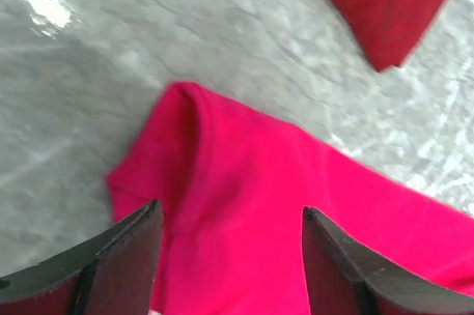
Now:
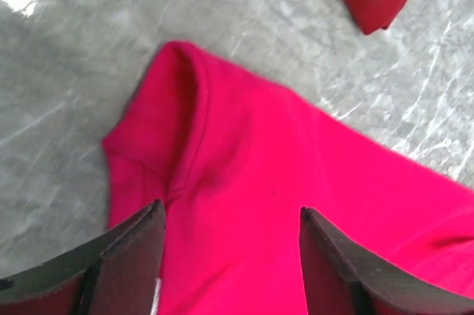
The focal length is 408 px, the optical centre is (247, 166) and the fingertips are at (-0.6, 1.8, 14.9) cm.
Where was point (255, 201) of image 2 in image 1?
[261, 236]
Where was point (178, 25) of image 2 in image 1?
[186, 65]
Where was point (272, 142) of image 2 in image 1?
[278, 179]
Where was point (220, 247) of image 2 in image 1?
[223, 282]
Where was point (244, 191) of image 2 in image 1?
[249, 226]
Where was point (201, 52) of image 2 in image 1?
[207, 91]
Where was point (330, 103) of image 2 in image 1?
[341, 140]
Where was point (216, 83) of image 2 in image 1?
[220, 120]
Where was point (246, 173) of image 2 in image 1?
[251, 209]
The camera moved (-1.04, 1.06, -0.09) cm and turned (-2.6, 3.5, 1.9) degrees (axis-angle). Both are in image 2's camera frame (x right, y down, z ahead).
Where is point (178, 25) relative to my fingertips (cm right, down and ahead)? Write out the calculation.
Match in image 1: (186, 65)
Lens distortion: small
With the camera's turn undone = (186, 65) rotated by (2.6, -3.5, -1.9) degrees = (156, 46)
Parallax in x = 156 − 178 = -22 px
Pixels from centre = 156 − 247 = -91 px
Depth = (focal length × move right − pixels from centre × move ahead) ÷ parallax = (408 × (-1.04) − (-91) × (-0.09)) ÷ (-22) = (-424.32 − 8.19) ÷ (-22) = -432.51 ÷ (-22) = 19.7 cm
Right of the camera = (x − centre x) × depth ÷ focal length = (178 − 247) × 19.7 ÷ 408 = -3.3 cm
Down from the camera = (y − centre y) × depth ÷ focal length = (25 − 166) × 19.7 ÷ 408 = -6.8 cm
Offset = (right, down, depth) − fingertips = (-3.3, -6.8, 19.7) − (-0.6, 1.8, 14.9) = (-2.7, -8.6, 4.8) cm
Between the fingers? no
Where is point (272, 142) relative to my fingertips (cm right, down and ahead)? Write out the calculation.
Match in image 1: (278, 179)
Lens distortion: small
With the camera's turn undone = (278, 179) rotated by (2.6, -3.5, -1.9) degrees = (253, 160)
Parallax in x = 253 − 272 = -19 px
Pixels from centre = 253 − 247 = 6 px
Depth = (focal length × move right − pixels from centre × move ahead) ÷ parallax = (408 × (-1.04) − 6 × (-0.09)) ÷ (-19) = (-424.32 − (-0.54)) ÷ (-19) = -423.78 ÷ (-19) = 22.3 cm
Right of the camera = (x − centre x) × depth ÷ focal length = (272 − 247) × 22.3 ÷ 408 = 1.4 cm
Down from the camera = (y − centre y) × depth ÷ focal length = (142 − 166) × 22.3 ÷ 408 = -1.3 cm
Offset = (right, down, depth) − fingertips = (1.4, -1.3, 22.3) − (-0.6, 1.8, 14.9) = (2.0, -3.1, 7.4) cm
Between the fingers? no
